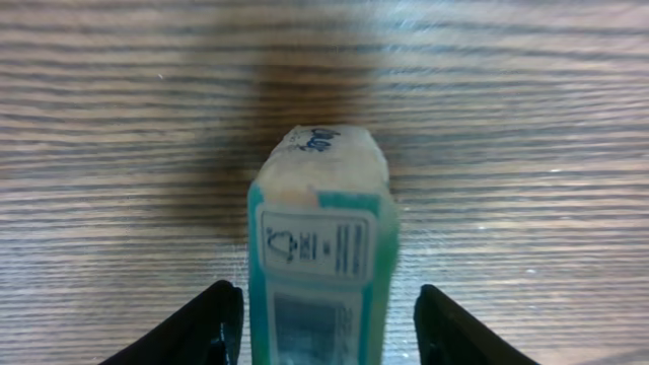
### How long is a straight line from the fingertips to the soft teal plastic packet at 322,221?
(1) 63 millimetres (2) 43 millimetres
2

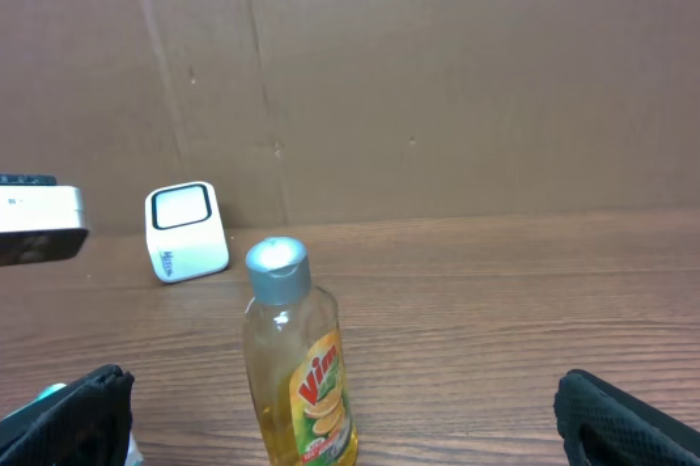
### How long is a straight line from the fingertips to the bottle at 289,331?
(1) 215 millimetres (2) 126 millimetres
2

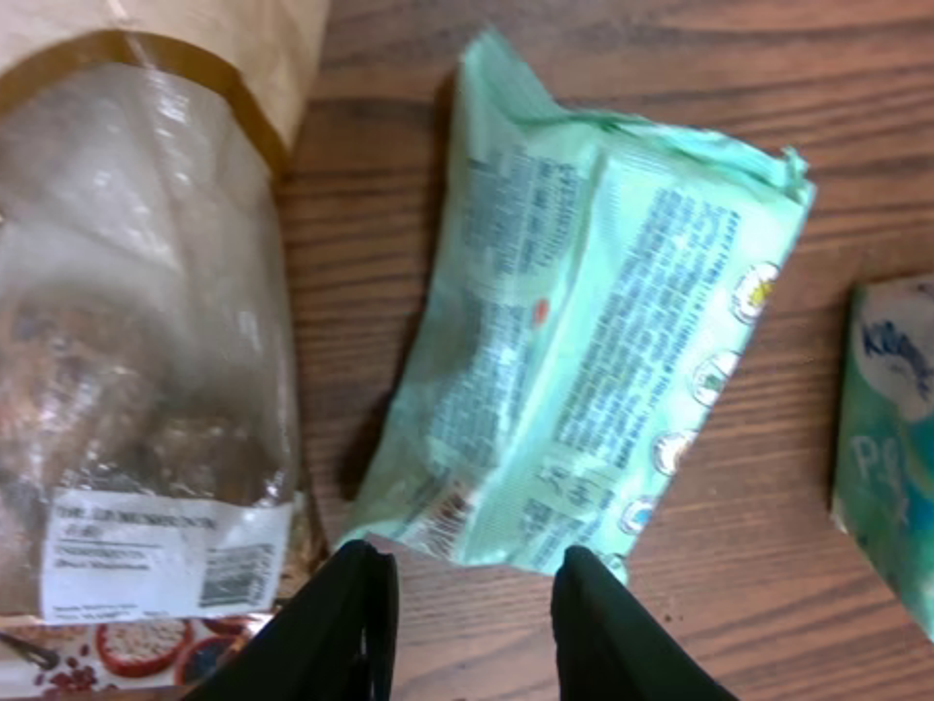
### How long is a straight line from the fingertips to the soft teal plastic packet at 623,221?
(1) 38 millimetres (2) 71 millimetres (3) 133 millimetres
2

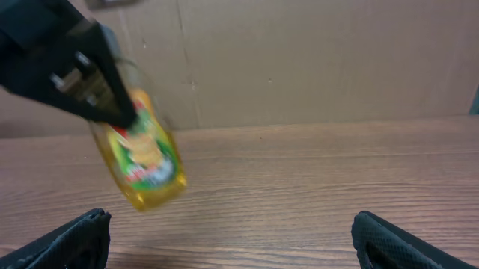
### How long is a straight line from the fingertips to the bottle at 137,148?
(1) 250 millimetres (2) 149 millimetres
2

